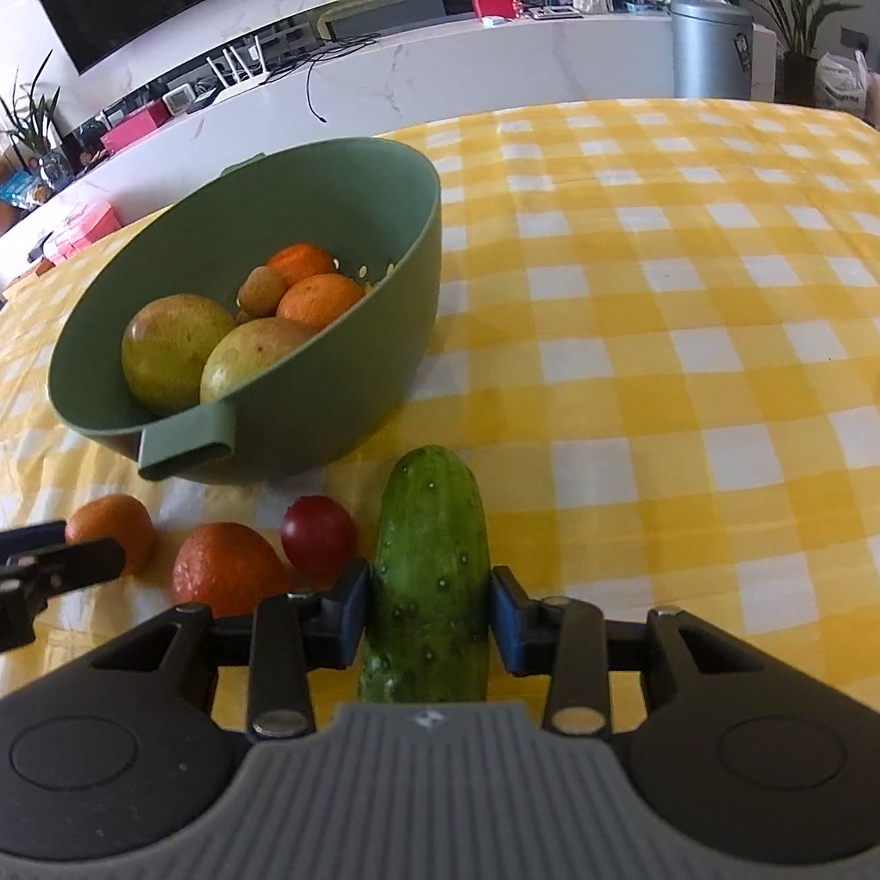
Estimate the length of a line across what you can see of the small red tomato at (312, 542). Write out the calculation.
Physical span ~ 2.8 cm
Edges: (291, 564), (346, 509)
Span in the image = sqrt((346 - 291)**2 + (564 - 509)**2) = 78 px
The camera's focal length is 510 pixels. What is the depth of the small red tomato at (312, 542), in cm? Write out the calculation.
Depth = focal length * physical span / span in the image = 510 * 2.8 / 78 = 18.3 cm
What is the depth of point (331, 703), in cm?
14.7
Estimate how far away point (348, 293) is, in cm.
22.6
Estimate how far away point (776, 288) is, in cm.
21.2
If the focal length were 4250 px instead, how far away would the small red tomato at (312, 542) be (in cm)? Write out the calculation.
Depth = focal length * physical span / span in the image = 4250 * 2.8 / 78 = 152.6 cm
